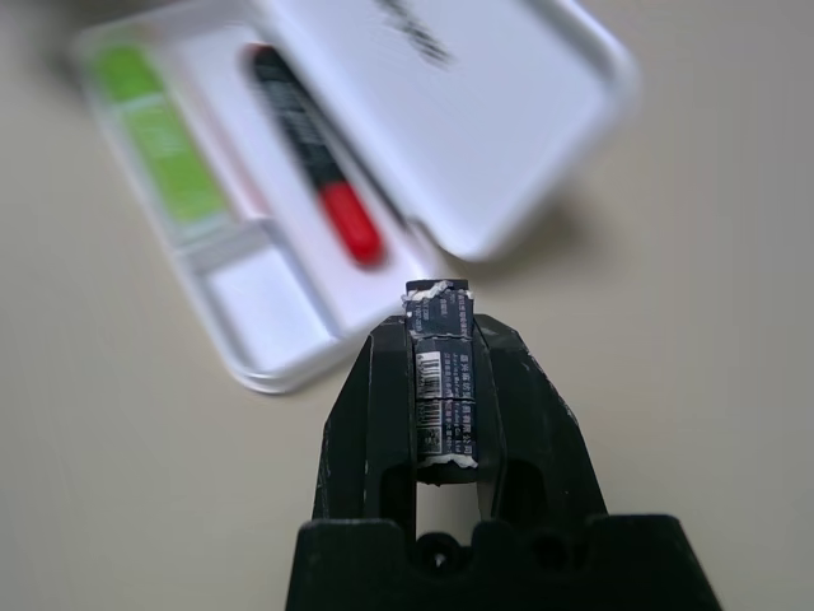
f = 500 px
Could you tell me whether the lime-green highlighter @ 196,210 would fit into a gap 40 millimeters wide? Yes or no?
yes

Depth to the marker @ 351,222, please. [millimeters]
195 millimeters

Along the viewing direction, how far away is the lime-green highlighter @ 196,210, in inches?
7.8 inches

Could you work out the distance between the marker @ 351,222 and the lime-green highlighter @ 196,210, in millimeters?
62 millimeters

